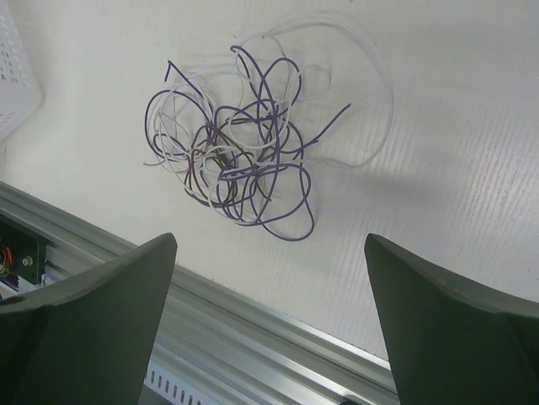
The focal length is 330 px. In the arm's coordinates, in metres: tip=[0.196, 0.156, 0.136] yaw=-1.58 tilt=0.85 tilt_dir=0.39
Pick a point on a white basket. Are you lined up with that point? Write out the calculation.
White basket: at (19, 90)
Going straight down, the gripper lands at: (334, 211)
Offset right in the picture ≈ -0.346 m
Offset up in the picture ≈ 0.123 m
Picture right, in the arm's axes = (cos(yaw), sin(yaw)) = (cos(-1.58), sin(-1.58)) = (-0.009, -1.000)
Picture up, in the arm's axes = (-sin(yaw), cos(yaw)) = (1.000, -0.009)
Move = offset right · picture right + offset up · picture up = -0.346 · (-0.009, -1.000) + 0.123 · (1.000, -0.009) = (0.126, 0.345) m
New position = tip + move = (0.196, 0.156) + (0.126, 0.345) = (0.322, 0.501) m
Distance to move = √(0.126² + 0.345²) = 0.367 m
Lined up (within 0.02 m)? 0.367 ≥ 0.02, so no
